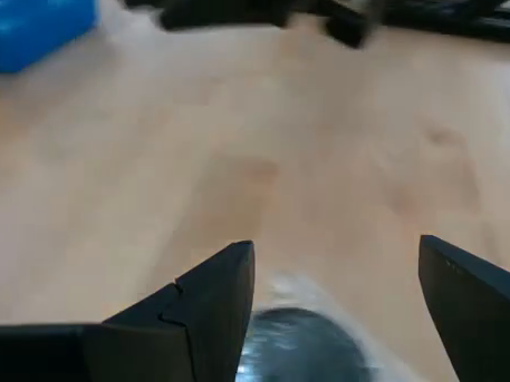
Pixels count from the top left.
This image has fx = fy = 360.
**how far is the disc at (298, 343) away from the gripper tips**
That's about 8.1 cm.

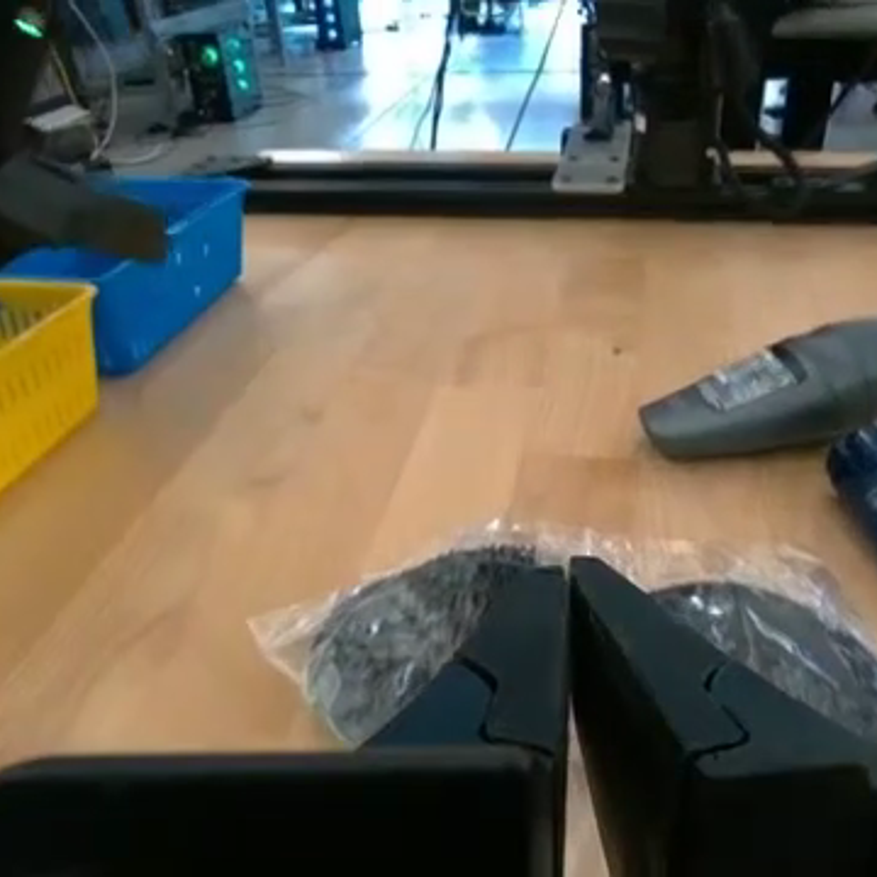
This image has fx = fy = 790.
**how far is the wrapped grey discs at (429, 619) away from the gripper tips**
That's about 13.9 cm.

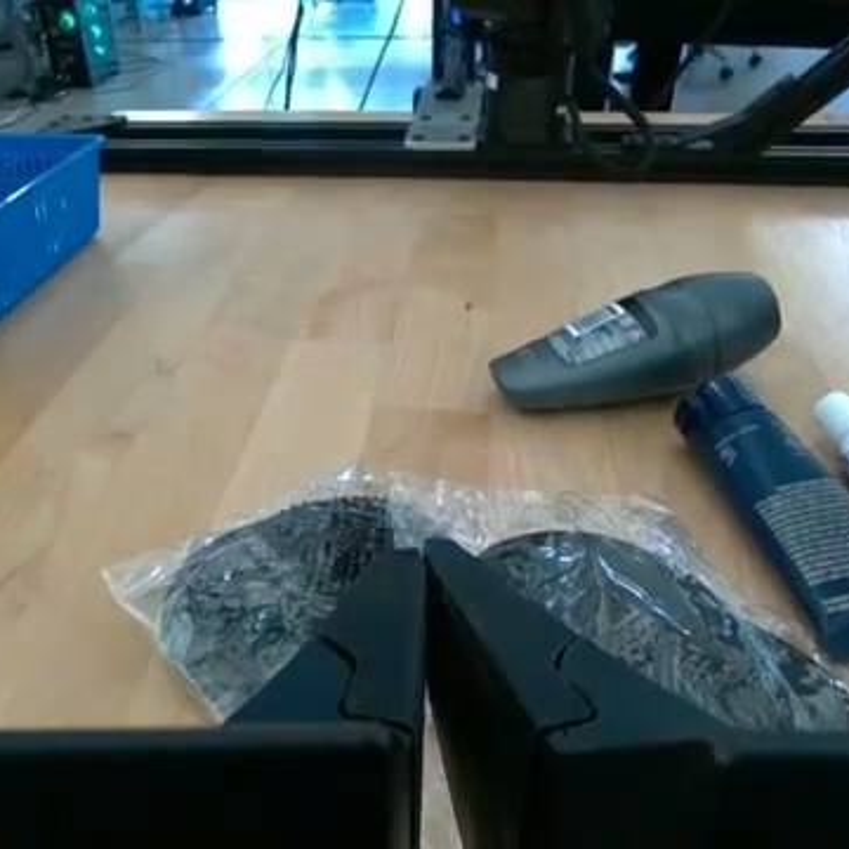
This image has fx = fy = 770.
**how far is the dark blue tube at (798, 510) away from the gripper tips**
That's about 18.3 cm.

